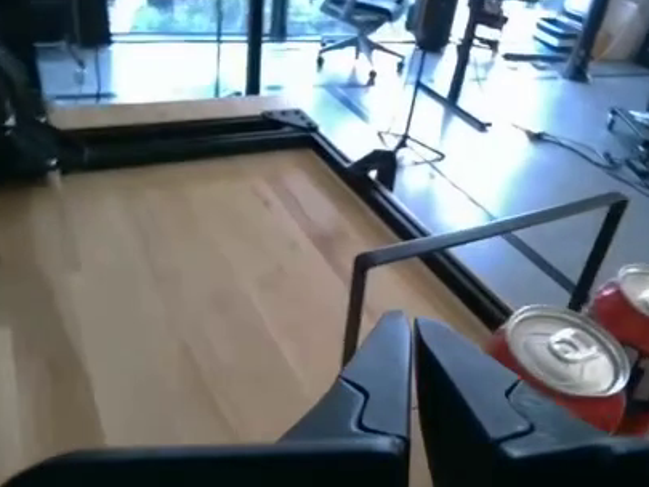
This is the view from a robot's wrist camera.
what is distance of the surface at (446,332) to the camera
3.6 in
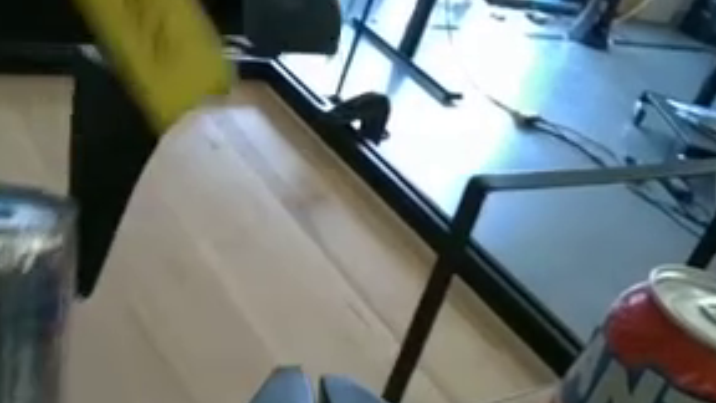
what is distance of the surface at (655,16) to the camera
227.6 in
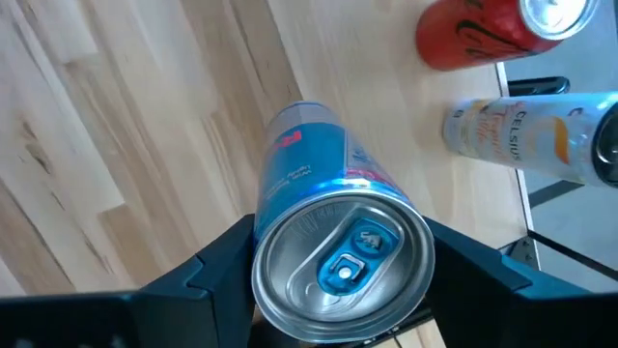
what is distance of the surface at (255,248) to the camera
3.1 in
